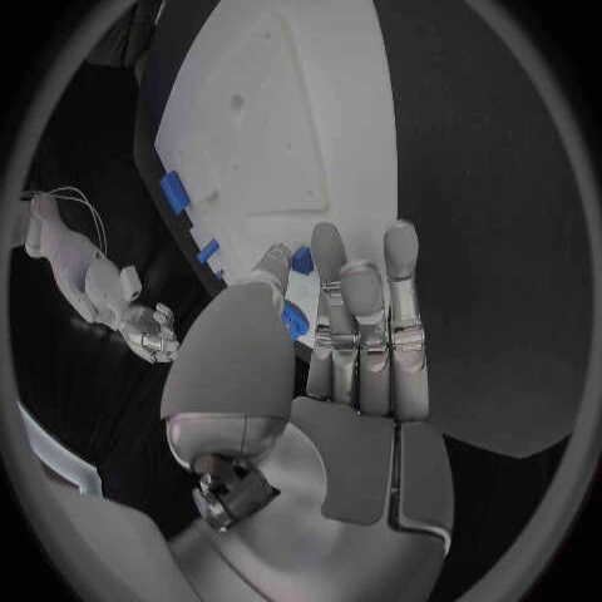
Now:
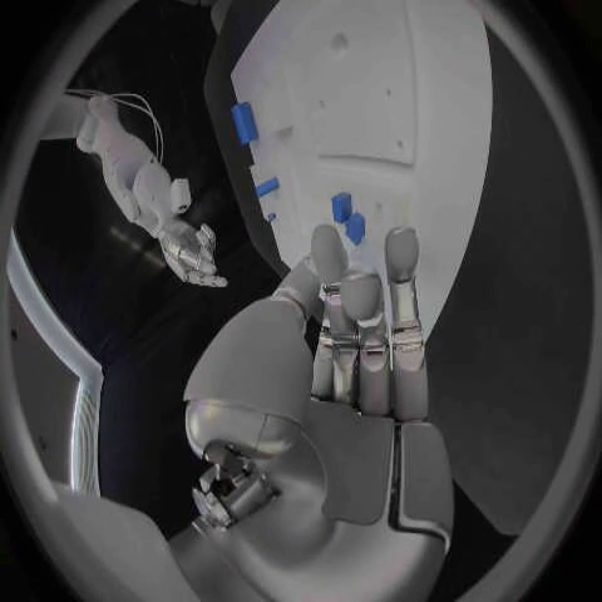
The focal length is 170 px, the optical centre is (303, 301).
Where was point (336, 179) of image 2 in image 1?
[265, 234]
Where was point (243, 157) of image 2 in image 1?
[182, 222]
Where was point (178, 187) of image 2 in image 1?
[127, 275]
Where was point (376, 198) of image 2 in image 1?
[303, 244]
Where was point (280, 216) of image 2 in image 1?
[227, 272]
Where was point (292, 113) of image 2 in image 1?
[214, 179]
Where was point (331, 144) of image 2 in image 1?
[253, 205]
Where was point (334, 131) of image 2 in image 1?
[251, 192]
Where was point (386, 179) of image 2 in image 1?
[308, 225]
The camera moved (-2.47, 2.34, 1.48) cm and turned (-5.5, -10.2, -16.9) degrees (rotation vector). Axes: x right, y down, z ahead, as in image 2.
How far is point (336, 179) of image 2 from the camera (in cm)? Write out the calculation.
Match in image 1: (265, 234)
Lens distortion: too large to triangulate
Estimated depth ≈ 16.6 cm
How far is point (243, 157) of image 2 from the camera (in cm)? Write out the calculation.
Match in image 1: (182, 222)
Lens distortion: too large to triangulate
Estimated depth ≈ 35.9 cm
